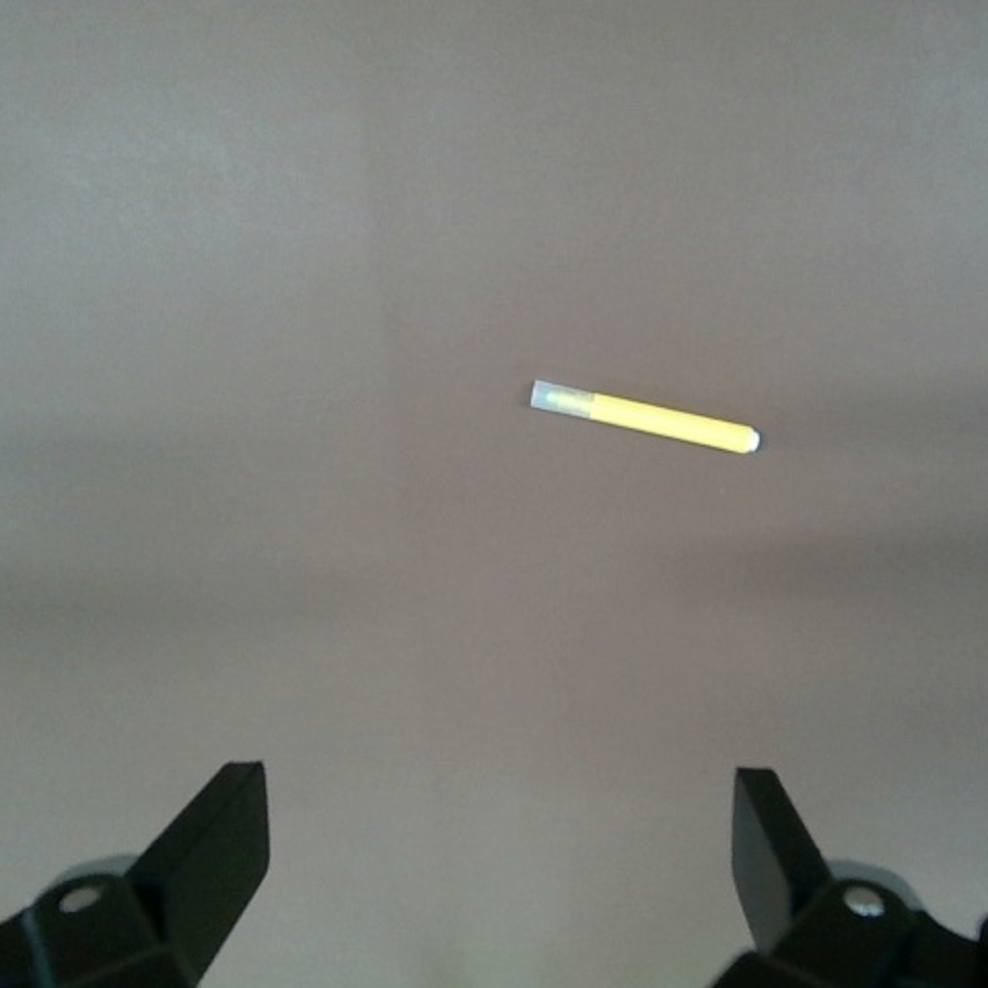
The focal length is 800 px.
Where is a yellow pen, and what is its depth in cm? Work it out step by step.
Location: (733, 437)
Edge pixels: (531, 394), (759, 442)
Size in the image = sqrt((759 - 531)^2 + (442 - 394)^2) = 233 px
Physical size: about 13.4 cm
Depth = focal length * physical size / size in the image = 800 * 13.4 / 233 = 46.0 cm
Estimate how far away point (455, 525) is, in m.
0.487
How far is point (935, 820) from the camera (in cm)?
53.3
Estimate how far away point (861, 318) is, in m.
0.441
